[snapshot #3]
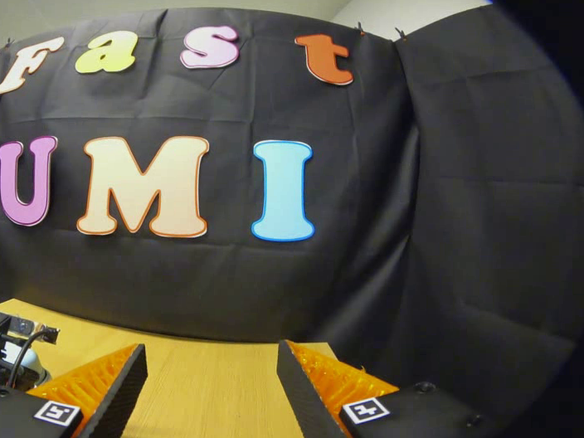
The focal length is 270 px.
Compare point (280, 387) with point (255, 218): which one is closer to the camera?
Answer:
point (280, 387)
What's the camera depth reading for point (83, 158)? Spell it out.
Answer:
twenty-two inches
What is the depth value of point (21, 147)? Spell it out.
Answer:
nineteen inches
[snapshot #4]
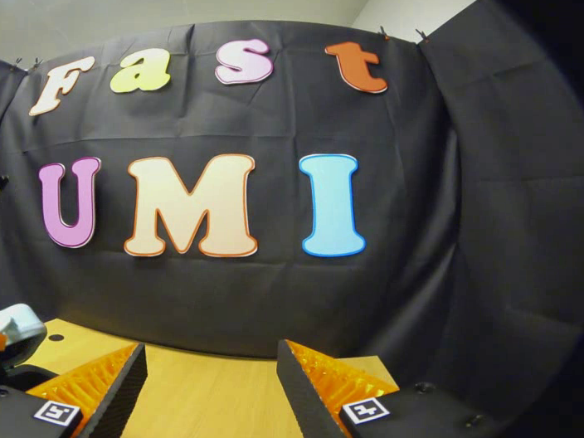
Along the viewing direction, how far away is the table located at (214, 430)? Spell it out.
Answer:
fourteen inches
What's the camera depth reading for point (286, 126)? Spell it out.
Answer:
thirty inches
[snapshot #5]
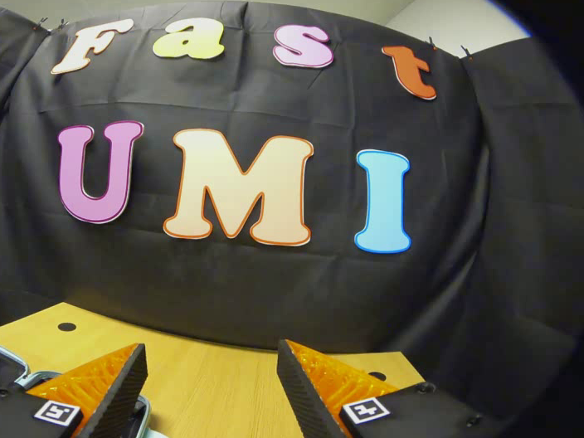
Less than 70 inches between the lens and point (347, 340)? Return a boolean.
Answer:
true
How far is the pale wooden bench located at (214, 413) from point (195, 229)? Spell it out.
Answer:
nineteen inches
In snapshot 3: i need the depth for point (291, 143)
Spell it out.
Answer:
twenty-nine inches
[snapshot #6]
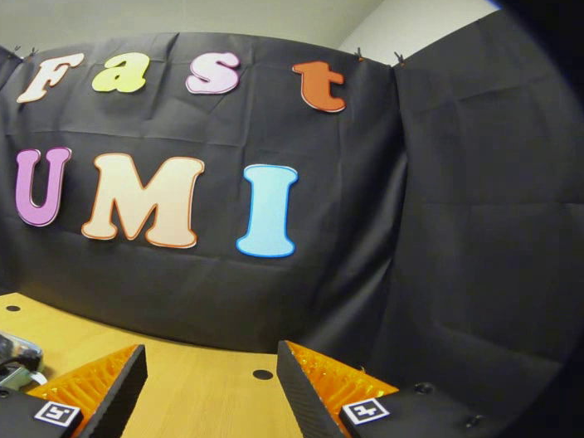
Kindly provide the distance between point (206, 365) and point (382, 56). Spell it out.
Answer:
eighty inches
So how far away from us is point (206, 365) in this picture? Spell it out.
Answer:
twenty-five inches
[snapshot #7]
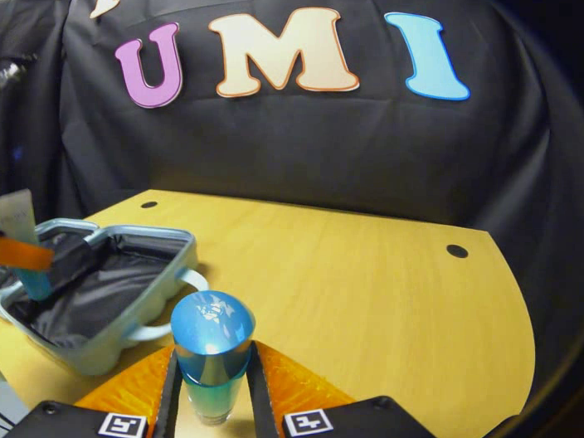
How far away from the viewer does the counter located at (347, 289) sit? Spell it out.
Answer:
eighteen inches
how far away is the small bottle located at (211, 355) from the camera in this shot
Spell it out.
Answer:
three inches
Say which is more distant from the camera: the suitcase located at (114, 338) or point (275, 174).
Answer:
point (275, 174)
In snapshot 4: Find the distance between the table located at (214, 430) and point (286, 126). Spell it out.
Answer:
thirty-five inches
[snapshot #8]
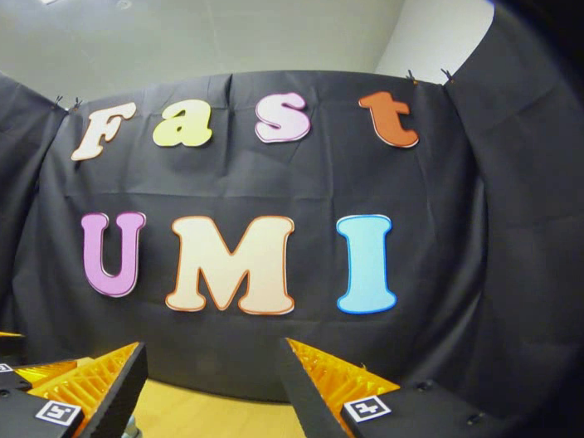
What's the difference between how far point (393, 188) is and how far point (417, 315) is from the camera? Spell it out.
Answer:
five inches
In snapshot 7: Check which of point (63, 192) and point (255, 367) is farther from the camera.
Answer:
point (63, 192)
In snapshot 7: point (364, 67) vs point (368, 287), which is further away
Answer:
point (364, 67)
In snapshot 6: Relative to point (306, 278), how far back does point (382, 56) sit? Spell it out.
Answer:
twenty-two inches
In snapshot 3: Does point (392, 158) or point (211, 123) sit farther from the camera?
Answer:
point (392, 158)
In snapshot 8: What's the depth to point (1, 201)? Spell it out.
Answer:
twenty-two inches
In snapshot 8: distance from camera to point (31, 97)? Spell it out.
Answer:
twenty-eight inches
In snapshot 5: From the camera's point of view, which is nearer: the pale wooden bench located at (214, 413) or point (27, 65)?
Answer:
the pale wooden bench located at (214, 413)
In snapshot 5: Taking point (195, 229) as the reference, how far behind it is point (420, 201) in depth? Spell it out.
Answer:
five inches
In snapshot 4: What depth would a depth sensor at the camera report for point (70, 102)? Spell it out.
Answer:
twenty-six inches
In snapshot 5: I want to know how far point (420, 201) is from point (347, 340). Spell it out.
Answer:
twenty inches
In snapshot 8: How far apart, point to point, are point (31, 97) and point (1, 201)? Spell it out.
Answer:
twenty-seven inches
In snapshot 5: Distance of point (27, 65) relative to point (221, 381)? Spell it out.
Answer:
fifty-eight inches
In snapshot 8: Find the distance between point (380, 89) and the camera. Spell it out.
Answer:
thirty-eight inches
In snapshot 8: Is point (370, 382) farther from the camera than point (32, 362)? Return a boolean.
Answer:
false
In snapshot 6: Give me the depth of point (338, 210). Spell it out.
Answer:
thirty-three inches
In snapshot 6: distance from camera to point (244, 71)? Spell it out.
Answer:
thirty-four inches
